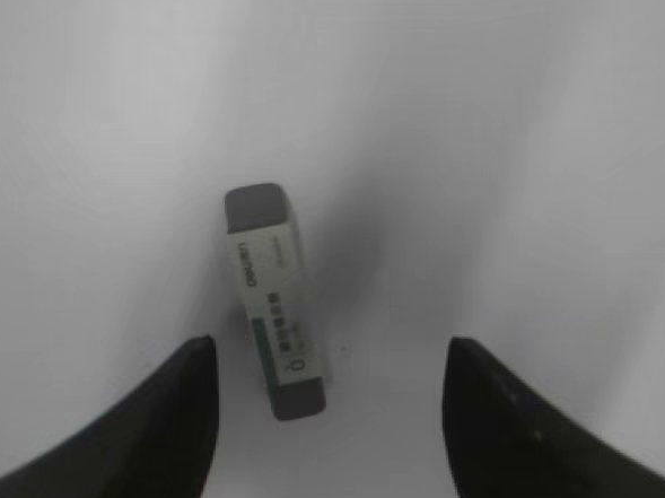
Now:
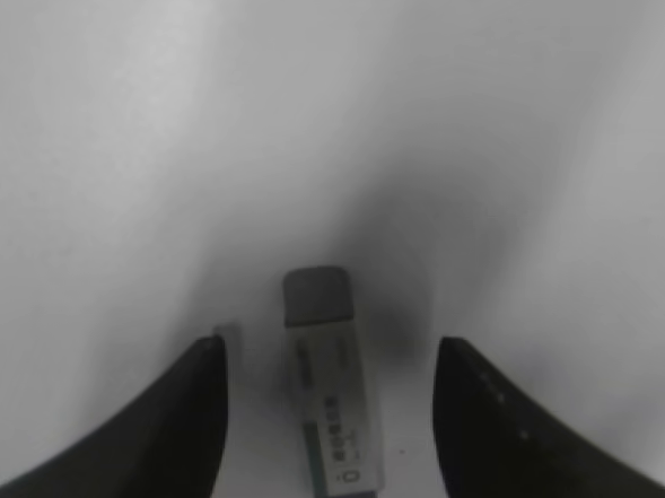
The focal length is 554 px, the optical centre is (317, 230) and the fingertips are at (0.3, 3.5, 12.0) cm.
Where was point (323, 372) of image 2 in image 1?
[264, 270]
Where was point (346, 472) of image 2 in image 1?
[292, 362]
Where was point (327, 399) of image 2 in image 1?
[270, 295]
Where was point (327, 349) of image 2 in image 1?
[266, 250]
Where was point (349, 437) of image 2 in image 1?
[292, 329]
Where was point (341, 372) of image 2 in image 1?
[280, 270]
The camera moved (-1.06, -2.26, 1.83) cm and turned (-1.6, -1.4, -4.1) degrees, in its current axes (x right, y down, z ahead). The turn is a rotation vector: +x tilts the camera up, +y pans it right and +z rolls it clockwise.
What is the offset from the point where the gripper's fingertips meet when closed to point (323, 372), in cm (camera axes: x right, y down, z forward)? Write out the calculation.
Same point in image 1: (264, 270)
Lens distortion: small
With the camera's turn undone = (264, 270) rotated by (1.6, 1.4, 4.1) degrees = (276, 251)
Parallax in y = 251 - 372 = -121 px
Pixels from centre = 251 - 230 = 21 px
Depth = (focal length · move down - pixels from centre · move ahead) / parallax = (554 · (-2.26) - 21 · 1.83) / (-121) = (-1252.04 - 38.43) / (-121) = -1290.47 / (-121) = 10.7 cm
Right of the camera = (x - centre x) · depth / focal length = (323 - 317) · 10.7 / 554 = 0.1 cm
Down from the camera = (y - centre y) · depth / focal length = (372 - 230) · 10.7 / 554 = 2.7 cm
From the fingertips = (right, down, depth) - fingertips = (0.1, 2.7, 10.7) - (0.3, 3.5, 12.0) = (-0.2, -0.8, -1.3) cm
Between the fingers? maybe
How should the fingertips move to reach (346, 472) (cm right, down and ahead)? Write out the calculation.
Same point in image 1: (292, 362)
Lens distortion: small
With the camera's turn undone = (292, 362) rotated by (1.6, 1.4, 4.1) degrees = (297, 344)
Parallax in y = 344 - 472 = -128 px
Pixels from centre = 344 - 230 = 114 px
Depth = (focal length · move down - pixels from centre · move ahead) / parallax = (554 · (-2.26) - 114 · 1.83) / (-128) = (-1252.04 - 208.62) / (-128) = -1460.66 / (-128) = 11.4 cm
Right of the camera = (x - centre x) · depth / focal length = (346 - 317) · 11.4 / 554 = 0.6 cm
Down from the camera = (y - centre y) · depth / focal length = (472 - 230) · 11.4 / 554 = 5.0 cm
From the fingertips = (right, down, depth) - fingertips = (0.6, 5.0, 11.4) - (0.3, 3.5, 12.0) = (0.3, 1.5, -0.6) cm
Between the fingers? maybe
